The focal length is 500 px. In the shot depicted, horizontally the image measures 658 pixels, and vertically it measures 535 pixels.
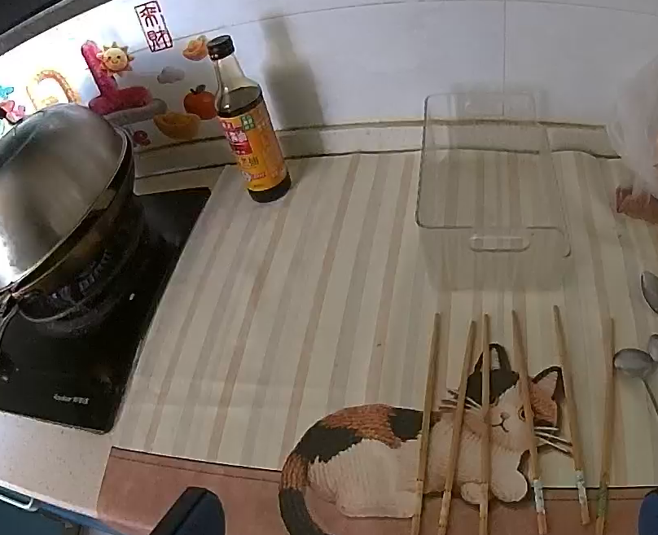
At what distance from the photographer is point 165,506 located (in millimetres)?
437

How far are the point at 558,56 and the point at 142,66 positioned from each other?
22.56 inches

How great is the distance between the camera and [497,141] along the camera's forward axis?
63.9 centimetres

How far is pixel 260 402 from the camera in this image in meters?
0.487

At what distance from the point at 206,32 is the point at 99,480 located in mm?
567

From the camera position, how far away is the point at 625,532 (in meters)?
0.316

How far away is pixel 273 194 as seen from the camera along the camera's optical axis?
2.222 ft

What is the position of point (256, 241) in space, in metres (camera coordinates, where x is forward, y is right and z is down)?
(0.637, -0.094, -0.035)

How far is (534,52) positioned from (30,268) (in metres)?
0.644

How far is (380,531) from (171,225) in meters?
0.512

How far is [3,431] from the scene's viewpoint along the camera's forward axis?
554mm

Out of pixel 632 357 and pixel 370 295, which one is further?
pixel 370 295

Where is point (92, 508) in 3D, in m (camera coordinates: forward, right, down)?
(0.454, -0.271, 0.245)

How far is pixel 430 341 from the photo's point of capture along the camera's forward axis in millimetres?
485

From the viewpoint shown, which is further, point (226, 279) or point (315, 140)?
point (315, 140)

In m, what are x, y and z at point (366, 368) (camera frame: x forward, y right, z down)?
(0.483, 0.036, 0.100)

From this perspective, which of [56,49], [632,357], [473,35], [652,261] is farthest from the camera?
[56,49]

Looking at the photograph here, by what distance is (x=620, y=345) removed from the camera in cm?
42.9

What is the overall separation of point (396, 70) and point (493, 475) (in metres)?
0.497

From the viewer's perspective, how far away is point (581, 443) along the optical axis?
0.379 metres

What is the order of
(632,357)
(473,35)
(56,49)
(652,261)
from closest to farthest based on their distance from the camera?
(632,357)
(652,261)
(473,35)
(56,49)

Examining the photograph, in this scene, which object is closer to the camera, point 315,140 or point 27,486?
point 27,486

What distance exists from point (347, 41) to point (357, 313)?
1.136 feet
